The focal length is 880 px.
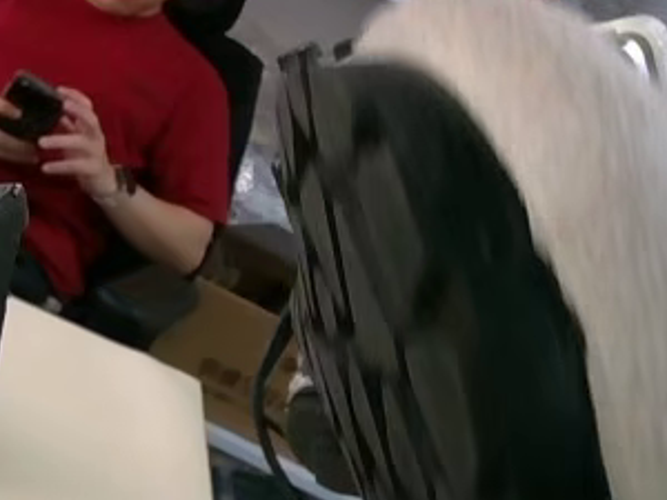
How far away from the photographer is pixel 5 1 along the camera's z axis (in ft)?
3.68

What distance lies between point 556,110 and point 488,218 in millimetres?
11

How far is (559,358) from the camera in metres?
0.07

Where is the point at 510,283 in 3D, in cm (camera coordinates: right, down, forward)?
(1.3, 0.2, 6.8)

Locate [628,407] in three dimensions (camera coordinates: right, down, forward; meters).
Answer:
(0.022, 0.012, 0.069)

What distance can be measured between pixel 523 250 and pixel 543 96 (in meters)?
0.01

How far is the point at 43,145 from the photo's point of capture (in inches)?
39.38

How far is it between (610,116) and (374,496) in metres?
0.05

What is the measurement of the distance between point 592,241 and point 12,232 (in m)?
0.06

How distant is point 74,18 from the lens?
3.630 feet

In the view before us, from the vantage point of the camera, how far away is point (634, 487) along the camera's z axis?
71mm

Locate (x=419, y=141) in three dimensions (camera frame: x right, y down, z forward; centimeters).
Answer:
(0.7, -0.9, 7.1)

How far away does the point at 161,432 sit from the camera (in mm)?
718

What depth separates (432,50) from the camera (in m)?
0.08

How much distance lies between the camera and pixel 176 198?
1176 mm

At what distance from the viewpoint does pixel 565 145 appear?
7.1cm
